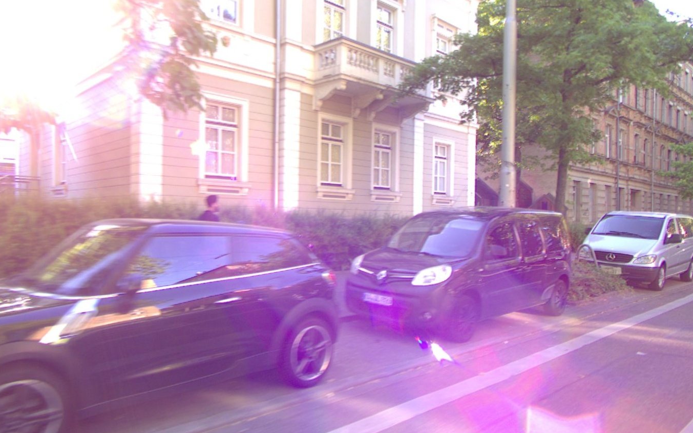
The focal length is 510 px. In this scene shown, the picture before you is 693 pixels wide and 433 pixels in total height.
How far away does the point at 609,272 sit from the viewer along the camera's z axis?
480 inches

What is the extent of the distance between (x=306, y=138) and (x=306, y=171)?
85cm

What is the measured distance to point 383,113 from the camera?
52.5 ft

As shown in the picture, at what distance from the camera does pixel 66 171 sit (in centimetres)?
1385

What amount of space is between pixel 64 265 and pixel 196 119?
27.1ft

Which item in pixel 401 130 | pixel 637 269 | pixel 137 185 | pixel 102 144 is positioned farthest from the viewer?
pixel 401 130

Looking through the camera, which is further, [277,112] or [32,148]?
[32,148]

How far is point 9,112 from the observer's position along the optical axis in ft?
38.7

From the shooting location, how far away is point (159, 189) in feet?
35.0

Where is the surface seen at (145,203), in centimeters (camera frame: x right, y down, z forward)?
(-371, -23, 900)

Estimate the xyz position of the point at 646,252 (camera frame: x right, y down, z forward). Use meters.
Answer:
(7.14, 0.84, 13.24)

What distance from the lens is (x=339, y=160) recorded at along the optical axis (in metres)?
15.0

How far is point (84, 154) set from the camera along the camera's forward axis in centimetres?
1281

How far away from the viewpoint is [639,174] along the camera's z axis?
1350 inches

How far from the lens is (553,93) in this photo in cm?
1380

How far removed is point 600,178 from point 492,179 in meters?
5.71

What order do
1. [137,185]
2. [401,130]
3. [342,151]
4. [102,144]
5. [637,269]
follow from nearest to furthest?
[137,185], [102,144], [637,269], [342,151], [401,130]

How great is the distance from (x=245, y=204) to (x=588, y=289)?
25.2ft

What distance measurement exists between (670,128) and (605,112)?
1334 cm

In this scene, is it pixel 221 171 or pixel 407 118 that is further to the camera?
pixel 407 118

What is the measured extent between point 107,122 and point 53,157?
442 cm

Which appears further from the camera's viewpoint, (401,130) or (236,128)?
(401,130)

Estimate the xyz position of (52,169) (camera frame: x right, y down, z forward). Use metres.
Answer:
(-9.10, -1.40, 14.79)
